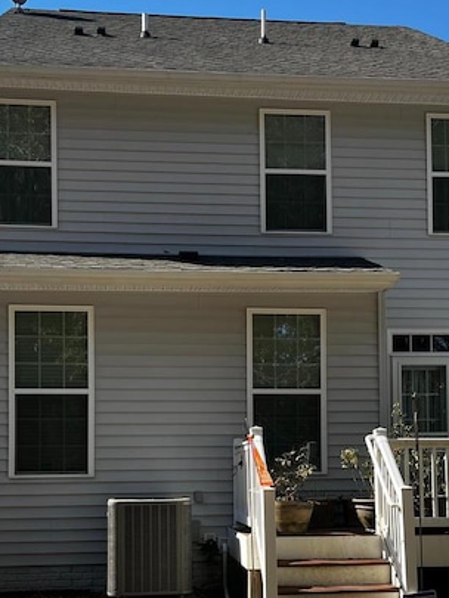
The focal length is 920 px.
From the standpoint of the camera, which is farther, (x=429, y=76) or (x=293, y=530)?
(x=429, y=76)

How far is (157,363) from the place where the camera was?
1044 cm

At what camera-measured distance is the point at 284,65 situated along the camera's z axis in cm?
1207

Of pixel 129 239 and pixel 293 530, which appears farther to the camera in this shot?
pixel 129 239

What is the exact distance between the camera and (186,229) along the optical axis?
11.4 metres

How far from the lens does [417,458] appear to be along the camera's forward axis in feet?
27.9

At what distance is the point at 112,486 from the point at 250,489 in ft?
6.98

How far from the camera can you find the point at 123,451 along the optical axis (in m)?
10.2

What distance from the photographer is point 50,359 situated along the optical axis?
10386 millimetres

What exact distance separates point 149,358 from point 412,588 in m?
4.21

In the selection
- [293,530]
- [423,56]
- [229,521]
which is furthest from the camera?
[423,56]

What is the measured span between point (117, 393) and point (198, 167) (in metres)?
3.03

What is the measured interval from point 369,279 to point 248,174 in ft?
7.58

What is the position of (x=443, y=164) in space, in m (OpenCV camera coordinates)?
(2.75, -1.66, 11.83)

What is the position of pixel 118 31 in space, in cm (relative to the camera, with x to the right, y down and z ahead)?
(-144, -361, 1329)

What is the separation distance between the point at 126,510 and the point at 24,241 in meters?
3.71

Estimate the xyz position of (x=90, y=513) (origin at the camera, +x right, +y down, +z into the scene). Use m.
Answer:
(-1.49, 2.38, 10.08)

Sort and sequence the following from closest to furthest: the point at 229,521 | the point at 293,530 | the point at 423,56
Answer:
1. the point at 293,530
2. the point at 229,521
3. the point at 423,56

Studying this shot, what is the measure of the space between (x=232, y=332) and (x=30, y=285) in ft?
7.61

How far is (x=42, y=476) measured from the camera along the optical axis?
10.1 meters

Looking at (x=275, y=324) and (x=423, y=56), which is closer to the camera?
(x=275, y=324)

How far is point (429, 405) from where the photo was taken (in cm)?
1111

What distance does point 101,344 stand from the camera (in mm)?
10412
